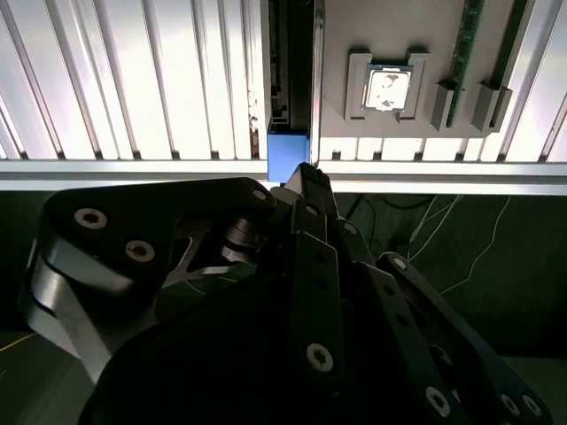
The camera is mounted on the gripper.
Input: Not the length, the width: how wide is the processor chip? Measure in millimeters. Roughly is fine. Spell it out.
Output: Thirty-five millimetres.
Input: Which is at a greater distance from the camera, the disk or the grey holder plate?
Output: The grey holder plate.
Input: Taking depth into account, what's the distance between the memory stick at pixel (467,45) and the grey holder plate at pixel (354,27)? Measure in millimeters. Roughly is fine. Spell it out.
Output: Eighty-six millimetres.
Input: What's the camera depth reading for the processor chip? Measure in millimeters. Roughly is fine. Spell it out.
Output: Two hundred eighty-eight millimetres.
